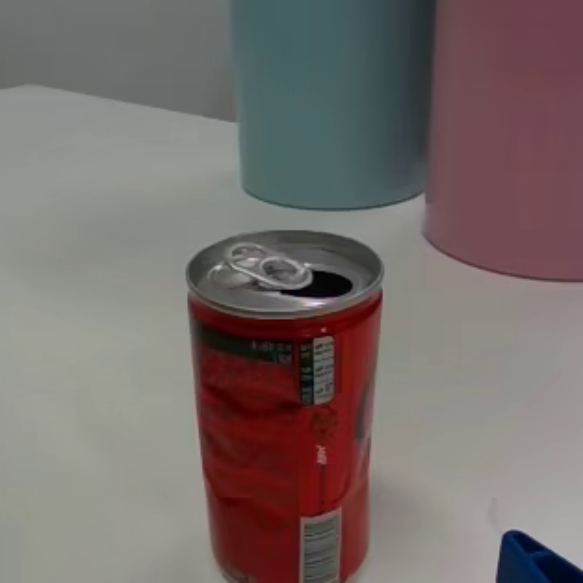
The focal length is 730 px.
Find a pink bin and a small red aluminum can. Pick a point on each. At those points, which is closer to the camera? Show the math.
Pink bin: at (557, 34), depth ≈ 34.6 cm
Small red aluminum can: at (286, 420), depth ≈ 18.6 cm
Comparison: 18.6 < 34.6
Closer to the camera: small red aluminum can
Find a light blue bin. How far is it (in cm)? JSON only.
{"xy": [329, 23], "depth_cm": 46.1}
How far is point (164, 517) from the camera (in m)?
0.262
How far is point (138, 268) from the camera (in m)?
0.455
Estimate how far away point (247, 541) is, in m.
0.213
